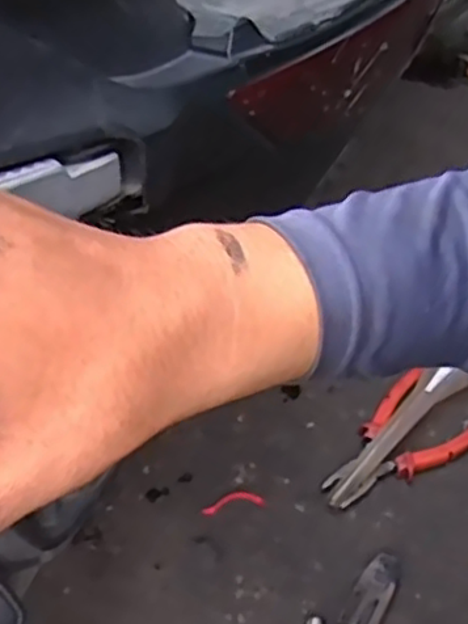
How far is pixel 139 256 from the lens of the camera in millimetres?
216

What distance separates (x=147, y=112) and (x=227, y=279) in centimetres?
15.3

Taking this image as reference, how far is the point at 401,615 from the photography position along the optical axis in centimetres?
64.3

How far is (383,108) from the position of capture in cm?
113.9

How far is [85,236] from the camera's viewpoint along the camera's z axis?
0.686 feet

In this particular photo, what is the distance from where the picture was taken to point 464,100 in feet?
3.922

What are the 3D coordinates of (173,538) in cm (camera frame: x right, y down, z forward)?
(-5.3, 20.0, 68.0)

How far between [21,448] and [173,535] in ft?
1.705

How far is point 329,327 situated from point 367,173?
2.976 ft

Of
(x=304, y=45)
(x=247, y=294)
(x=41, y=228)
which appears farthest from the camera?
(x=304, y=45)

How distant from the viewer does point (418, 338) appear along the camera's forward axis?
9.94 inches

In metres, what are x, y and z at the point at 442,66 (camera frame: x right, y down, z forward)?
(0.361, -0.424, 1.332)

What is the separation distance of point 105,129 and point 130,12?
94mm

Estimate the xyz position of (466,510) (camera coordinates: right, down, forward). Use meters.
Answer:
(0.220, 0.189, 0.715)

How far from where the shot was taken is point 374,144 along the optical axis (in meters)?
1.109

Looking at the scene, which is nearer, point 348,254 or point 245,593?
point 348,254

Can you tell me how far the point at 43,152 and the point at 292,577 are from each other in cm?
48.7

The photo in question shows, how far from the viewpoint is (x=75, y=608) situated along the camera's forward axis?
0.646 m

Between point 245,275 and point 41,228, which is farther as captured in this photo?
point 245,275

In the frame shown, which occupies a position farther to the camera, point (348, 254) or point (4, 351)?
point (348, 254)

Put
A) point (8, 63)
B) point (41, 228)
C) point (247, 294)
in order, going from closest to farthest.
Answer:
point (41, 228), point (247, 294), point (8, 63)

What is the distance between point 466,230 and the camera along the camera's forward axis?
0.836 feet

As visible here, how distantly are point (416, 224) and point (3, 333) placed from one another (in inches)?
5.40
